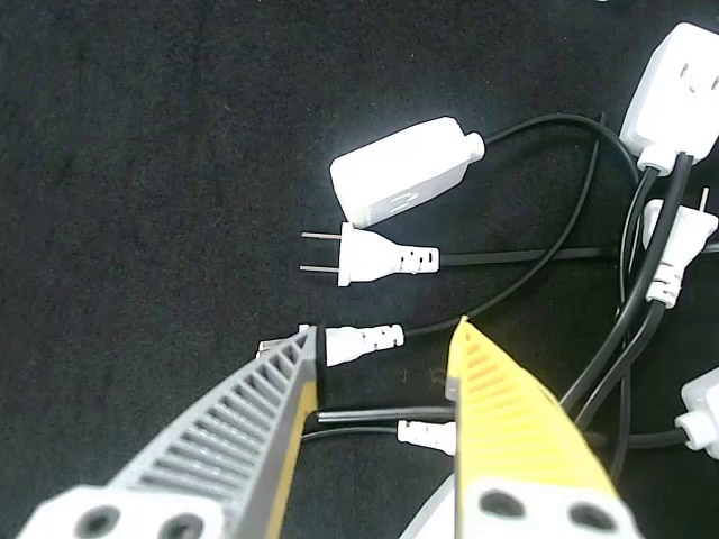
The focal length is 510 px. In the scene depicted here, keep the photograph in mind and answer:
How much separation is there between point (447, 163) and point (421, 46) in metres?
0.07

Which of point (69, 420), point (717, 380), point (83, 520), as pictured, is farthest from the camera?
point (69, 420)

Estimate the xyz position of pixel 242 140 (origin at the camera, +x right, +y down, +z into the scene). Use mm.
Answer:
(-44, -51, 212)

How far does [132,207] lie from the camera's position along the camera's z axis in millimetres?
209

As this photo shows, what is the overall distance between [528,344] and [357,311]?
0.07 meters

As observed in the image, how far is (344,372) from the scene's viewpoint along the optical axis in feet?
0.64

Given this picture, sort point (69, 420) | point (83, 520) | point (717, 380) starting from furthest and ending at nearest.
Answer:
point (69, 420)
point (717, 380)
point (83, 520)

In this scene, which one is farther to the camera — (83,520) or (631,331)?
(631,331)

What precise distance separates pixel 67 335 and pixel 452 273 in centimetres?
15.2

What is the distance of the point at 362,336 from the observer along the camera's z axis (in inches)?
7.23

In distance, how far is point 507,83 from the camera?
0.21 meters

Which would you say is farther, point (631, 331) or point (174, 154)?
point (174, 154)

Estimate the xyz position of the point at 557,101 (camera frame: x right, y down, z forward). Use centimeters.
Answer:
(8.6, -6.6, 20.9)

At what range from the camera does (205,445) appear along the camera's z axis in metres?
0.09

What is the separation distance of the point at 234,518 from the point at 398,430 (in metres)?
0.12

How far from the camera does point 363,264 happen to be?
0.625 feet

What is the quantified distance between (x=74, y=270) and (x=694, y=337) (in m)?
0.24

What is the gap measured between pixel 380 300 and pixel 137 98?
134mm

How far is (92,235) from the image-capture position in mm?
208

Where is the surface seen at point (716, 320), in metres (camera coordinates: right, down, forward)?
(0.138, 0.022, 0.191)

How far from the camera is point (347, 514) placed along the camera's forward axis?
18.4 centimetres

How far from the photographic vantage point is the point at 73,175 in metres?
0.21

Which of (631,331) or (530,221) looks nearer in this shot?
(631,331)
